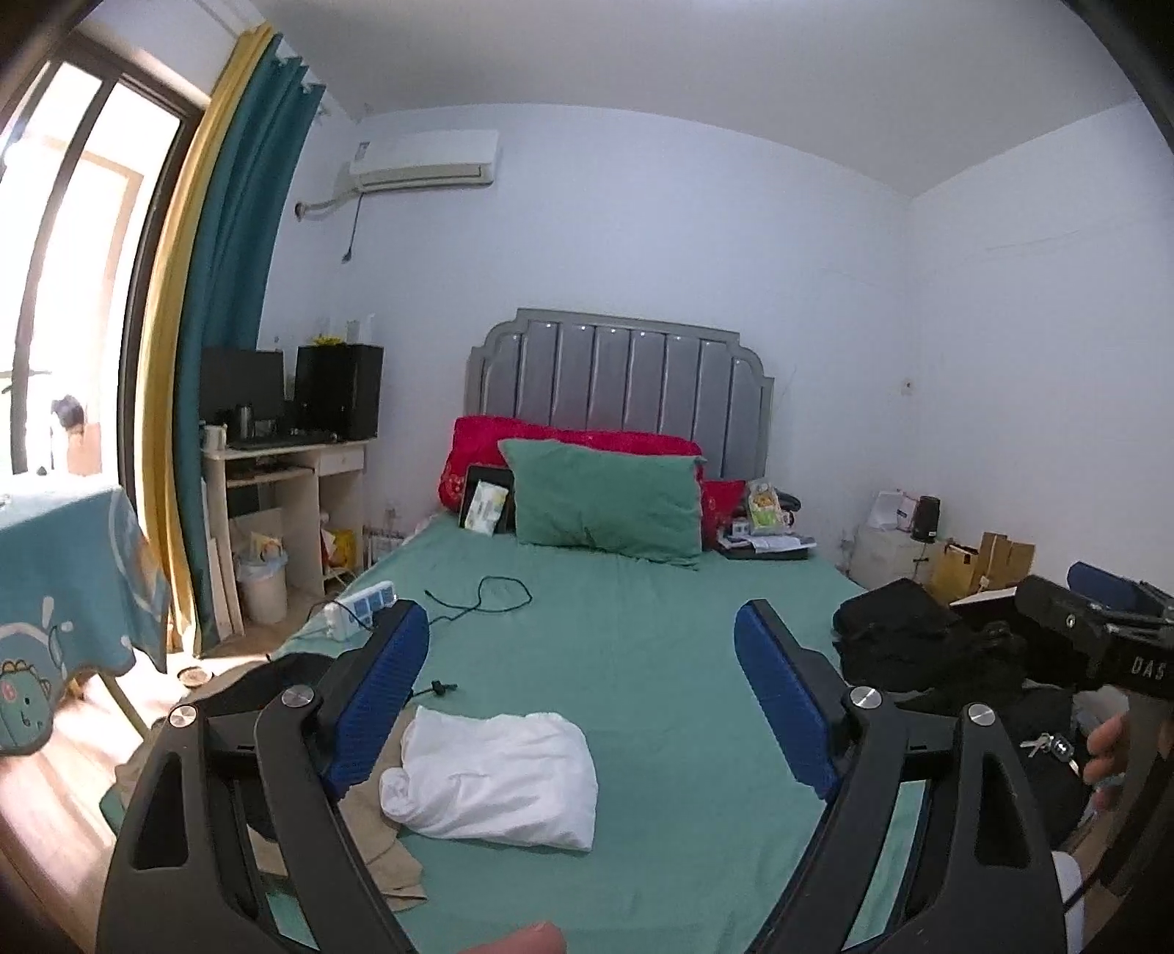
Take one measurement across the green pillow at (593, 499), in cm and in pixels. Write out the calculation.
Real span ≈ 63.5 cm
Edges: (514, 490), (700, 512)
Span in the image = √((700 - 514)² + (512 - 490)²) = 187 px
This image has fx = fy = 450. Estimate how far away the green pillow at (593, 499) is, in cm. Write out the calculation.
Depth = focal length · real span / span in the image = 450 · 63.5 / 187 = 152.8 cm
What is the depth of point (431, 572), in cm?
117.7
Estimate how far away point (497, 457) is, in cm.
166.9
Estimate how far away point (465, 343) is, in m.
2.08
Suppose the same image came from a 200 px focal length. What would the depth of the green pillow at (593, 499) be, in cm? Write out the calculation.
Depth = focal length · real span / span in the image = 200 · 63.5 / 187 = 67.9 cm
